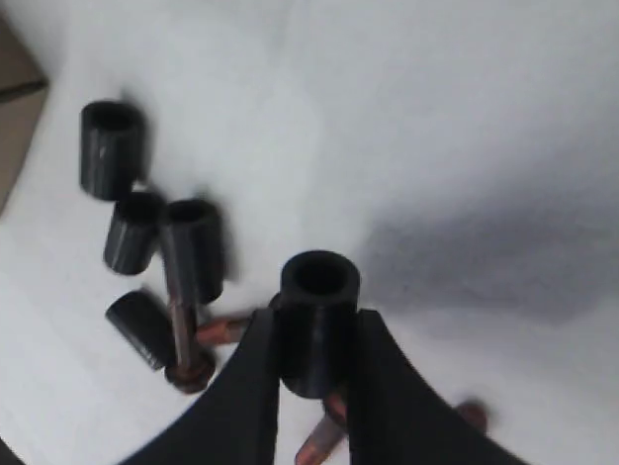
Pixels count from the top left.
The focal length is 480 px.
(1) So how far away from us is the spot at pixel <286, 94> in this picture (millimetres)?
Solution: About 119 mm from the camera.
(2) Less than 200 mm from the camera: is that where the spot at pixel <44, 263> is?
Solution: No
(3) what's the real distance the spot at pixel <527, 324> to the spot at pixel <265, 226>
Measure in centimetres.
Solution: About 7.6 cm apart.
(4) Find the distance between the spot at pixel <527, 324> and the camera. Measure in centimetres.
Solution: Depth: 11.0 cm.
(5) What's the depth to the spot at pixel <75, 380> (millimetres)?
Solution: Depth: 340 mm.
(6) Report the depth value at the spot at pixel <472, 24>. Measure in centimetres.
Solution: That's 8.6 cm.
